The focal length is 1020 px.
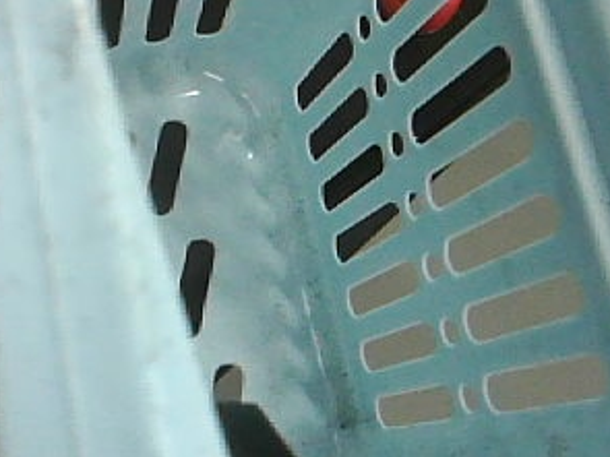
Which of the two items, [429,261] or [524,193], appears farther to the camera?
[429,261]

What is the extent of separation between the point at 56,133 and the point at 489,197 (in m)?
0.166

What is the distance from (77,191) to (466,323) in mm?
185

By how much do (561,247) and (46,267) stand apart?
6.07 inches

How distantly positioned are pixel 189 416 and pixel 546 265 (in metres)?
0.152

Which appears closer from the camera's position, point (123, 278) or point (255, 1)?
point (123, 278)

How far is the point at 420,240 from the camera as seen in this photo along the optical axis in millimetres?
271

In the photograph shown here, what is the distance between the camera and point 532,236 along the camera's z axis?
0.225m

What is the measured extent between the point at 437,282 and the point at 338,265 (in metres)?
0.053

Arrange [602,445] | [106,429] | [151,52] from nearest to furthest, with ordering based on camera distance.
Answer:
[106,429] → [602,445] → [151,52]

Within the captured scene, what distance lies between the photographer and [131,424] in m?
0.078

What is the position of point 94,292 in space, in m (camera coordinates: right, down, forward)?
(-0.017, 0.005, 0.080)

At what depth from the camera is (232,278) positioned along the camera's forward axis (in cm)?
33.0

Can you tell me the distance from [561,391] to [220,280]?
13.6cm

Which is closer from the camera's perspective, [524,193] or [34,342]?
[34,342]

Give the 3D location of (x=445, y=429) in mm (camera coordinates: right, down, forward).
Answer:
(35, 51, 271)

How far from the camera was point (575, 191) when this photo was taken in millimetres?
211

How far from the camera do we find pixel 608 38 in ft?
0.674

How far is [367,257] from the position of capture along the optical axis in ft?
0.978

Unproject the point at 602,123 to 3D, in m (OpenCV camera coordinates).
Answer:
(0.056, -0.020, 0.209)

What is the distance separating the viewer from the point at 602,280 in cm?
20.7

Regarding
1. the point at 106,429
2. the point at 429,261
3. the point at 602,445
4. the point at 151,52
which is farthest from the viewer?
the point at 151,52

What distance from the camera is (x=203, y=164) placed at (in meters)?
0.339
